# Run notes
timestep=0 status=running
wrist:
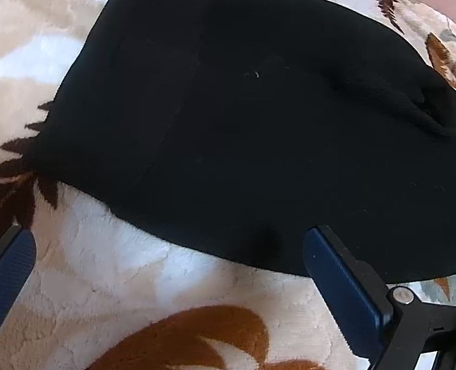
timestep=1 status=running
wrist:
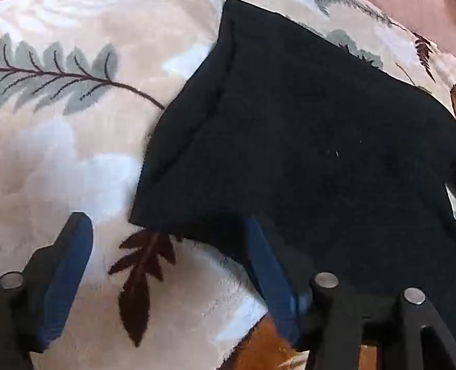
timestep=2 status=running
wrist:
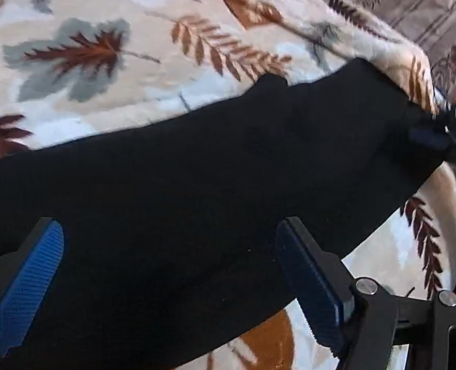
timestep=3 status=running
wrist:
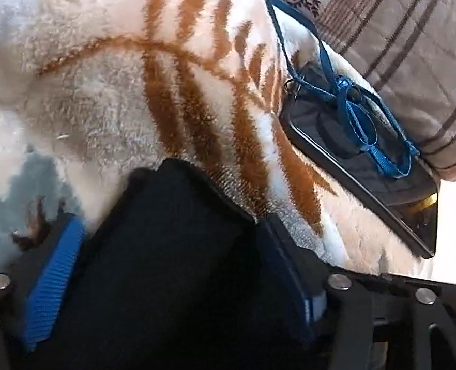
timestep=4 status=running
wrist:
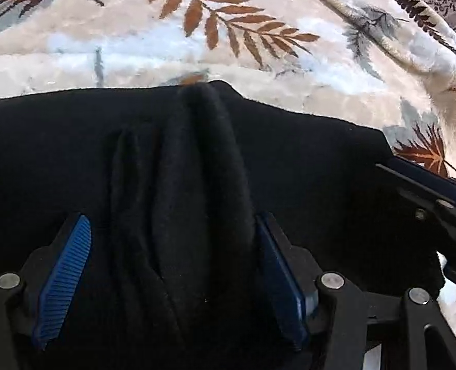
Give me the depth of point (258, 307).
4.5 in

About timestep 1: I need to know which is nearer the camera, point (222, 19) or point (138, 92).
Point (138, 92)

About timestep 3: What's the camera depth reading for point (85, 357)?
3.5 in

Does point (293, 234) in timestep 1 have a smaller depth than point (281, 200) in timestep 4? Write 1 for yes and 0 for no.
0

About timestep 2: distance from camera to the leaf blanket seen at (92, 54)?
10.7 in

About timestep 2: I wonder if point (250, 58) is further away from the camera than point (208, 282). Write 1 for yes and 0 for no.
1

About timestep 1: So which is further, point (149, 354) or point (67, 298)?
Point (149, 354)

